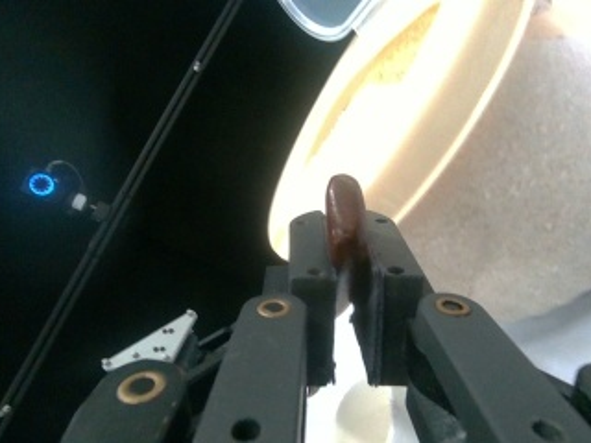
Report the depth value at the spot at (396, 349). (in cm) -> Along the camera's viewing axis, the spot at (396, 349) is 8.0 centimetres out.
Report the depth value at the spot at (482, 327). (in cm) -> Along the camera's viewing axis, the spot at (482, 327) is 6.4 centimetres out.
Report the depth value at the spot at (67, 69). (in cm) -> Along the camera's viewing axis, the spot at (67, 69) is 110.5 centimetres out.
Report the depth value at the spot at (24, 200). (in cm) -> Along the camera's viewing axis, the spot at (24, 200) is 106.5 centimetres out.
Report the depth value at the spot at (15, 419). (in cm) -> Along the camera's viewing axis, the spot at (15, 419) is 102.7 centimetres out.
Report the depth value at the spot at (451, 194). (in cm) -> Along the camera's viewing axis, the spot at (451, 194) is 16.0 centimetres out.
